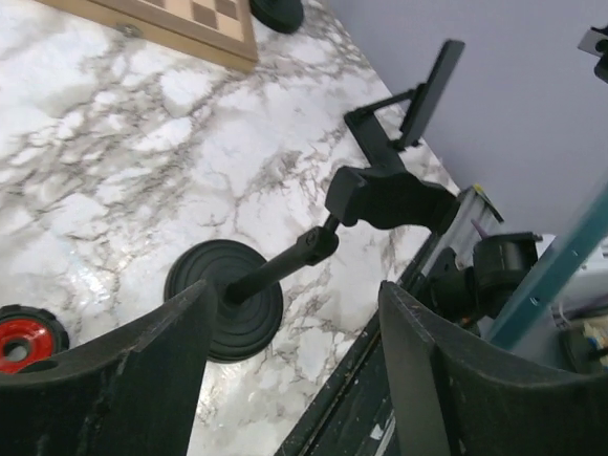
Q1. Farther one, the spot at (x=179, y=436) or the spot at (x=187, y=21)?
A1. the spot at (x=187, y=21)

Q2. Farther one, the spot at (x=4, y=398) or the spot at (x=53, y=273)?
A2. the spot at (x=53, y=273)

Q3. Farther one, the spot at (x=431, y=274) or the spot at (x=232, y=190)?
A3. the spot at (x=431, y=274)

